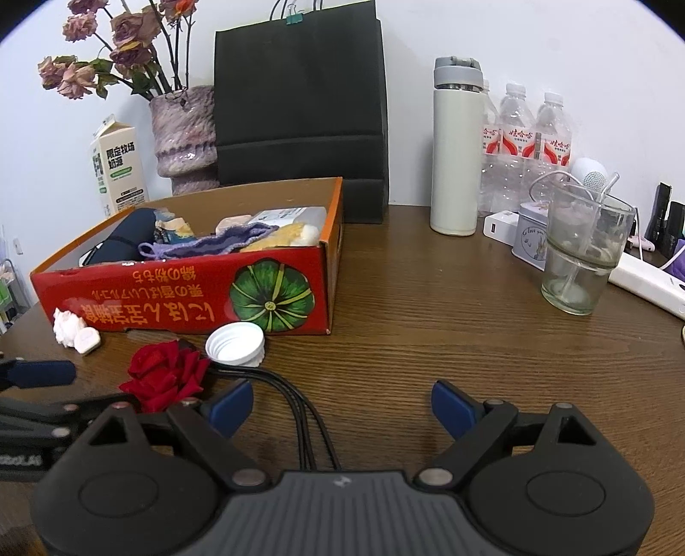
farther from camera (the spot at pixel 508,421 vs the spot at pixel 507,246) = spot at pixel 507,246
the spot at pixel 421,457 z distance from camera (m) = 0.145
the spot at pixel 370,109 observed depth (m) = 0.345
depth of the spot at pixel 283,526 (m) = 0.043
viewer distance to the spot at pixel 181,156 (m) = 0.420
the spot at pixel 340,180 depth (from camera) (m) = 0.348
